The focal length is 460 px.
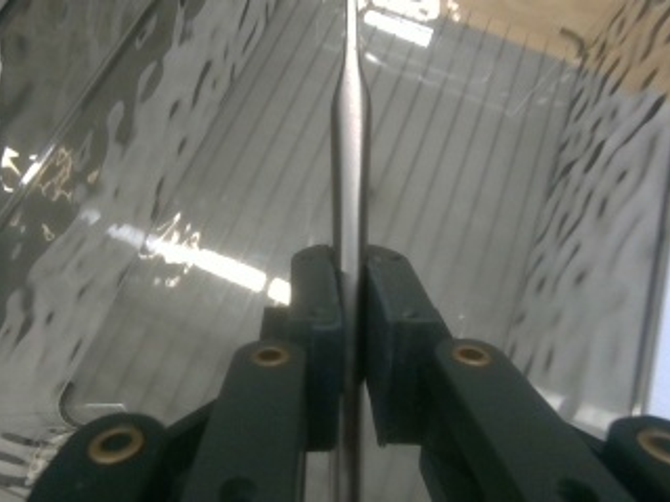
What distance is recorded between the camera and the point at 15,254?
0.359ft

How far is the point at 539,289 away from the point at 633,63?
9.1cm

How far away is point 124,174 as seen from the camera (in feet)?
0.473

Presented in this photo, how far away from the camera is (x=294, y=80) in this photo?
0.211 meters

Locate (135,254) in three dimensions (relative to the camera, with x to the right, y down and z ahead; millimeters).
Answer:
(-80, 1, 176)

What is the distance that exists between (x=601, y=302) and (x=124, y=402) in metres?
0.162

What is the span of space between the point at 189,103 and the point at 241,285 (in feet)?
0.239

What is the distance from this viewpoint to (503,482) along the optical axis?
0.165 feet

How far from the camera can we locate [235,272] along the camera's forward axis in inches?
7.17

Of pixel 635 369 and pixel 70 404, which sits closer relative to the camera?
pixel 635 369

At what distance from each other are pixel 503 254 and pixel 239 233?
111 millimetres

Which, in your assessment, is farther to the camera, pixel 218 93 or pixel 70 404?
pixel 218 93

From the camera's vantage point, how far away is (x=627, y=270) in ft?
0.421

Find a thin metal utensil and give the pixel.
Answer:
(350,134)

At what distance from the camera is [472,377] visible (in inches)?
2.58

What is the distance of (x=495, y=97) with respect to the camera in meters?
0.219

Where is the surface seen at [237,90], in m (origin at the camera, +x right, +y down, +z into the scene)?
(-0.044, -0.073, 0.204)

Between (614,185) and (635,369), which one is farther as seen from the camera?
(614,185)
